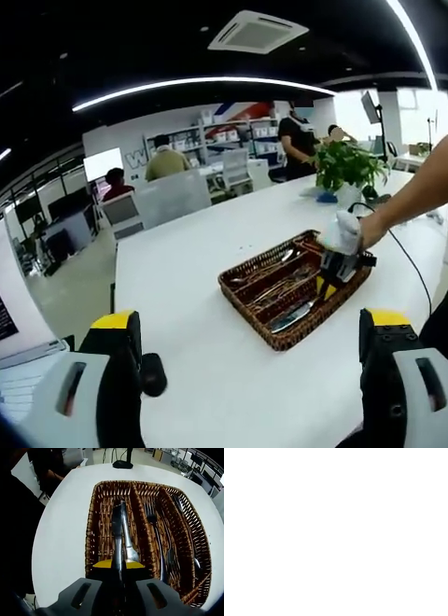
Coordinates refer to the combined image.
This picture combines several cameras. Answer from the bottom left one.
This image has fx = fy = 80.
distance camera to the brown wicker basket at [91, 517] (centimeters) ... 11.6
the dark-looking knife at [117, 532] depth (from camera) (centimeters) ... 13.9
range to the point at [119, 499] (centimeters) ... 18.7
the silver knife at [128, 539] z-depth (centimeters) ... 14.1
